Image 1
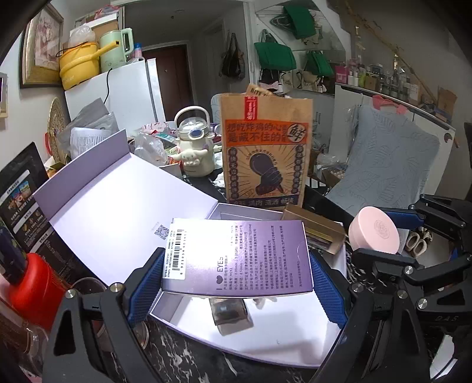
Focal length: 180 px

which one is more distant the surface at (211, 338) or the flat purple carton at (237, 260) The surface at (211, 338).
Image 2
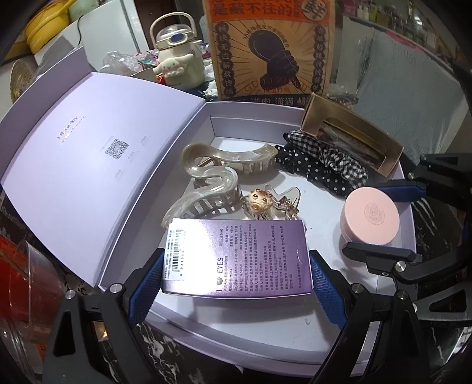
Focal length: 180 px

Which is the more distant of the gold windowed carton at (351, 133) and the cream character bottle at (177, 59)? The cream character bottle.
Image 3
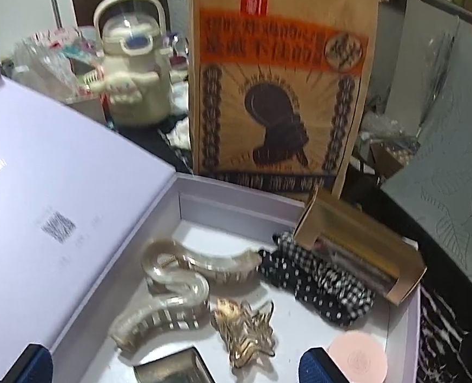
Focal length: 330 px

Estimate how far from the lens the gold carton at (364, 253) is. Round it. 9 inches.
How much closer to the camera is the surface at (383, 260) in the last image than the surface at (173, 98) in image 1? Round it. 114 inches.
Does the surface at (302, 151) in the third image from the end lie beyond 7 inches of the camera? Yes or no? Yes.
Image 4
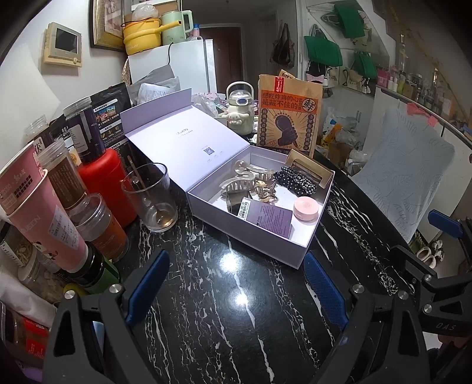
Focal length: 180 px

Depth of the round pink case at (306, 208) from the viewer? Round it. 13 inches.
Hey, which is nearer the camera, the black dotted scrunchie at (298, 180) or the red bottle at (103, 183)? The red bottle.
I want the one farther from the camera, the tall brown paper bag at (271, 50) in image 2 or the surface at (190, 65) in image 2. The surface at (190, 65) in image 2.
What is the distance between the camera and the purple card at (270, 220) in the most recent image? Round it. 12 inches.
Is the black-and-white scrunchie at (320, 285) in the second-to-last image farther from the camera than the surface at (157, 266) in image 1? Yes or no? Yes.
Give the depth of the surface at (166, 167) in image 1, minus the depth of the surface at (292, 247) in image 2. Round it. 10 inches.
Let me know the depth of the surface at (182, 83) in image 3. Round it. 22 inches.
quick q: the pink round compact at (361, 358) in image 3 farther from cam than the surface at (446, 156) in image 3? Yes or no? No.
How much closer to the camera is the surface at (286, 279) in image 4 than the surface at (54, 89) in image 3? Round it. 4 inches.
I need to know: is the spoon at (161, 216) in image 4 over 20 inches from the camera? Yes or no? No.
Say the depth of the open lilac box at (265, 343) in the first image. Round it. 7 inches.
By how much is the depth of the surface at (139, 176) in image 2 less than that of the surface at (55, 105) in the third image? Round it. 6 inches.
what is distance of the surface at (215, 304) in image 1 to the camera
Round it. 8 inches.
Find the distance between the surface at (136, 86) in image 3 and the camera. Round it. 16 inches.
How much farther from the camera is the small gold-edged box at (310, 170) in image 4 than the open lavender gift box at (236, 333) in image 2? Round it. 9 inches.
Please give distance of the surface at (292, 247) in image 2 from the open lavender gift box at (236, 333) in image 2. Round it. 3 inches.
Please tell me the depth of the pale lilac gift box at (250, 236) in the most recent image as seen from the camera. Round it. 11 inches.
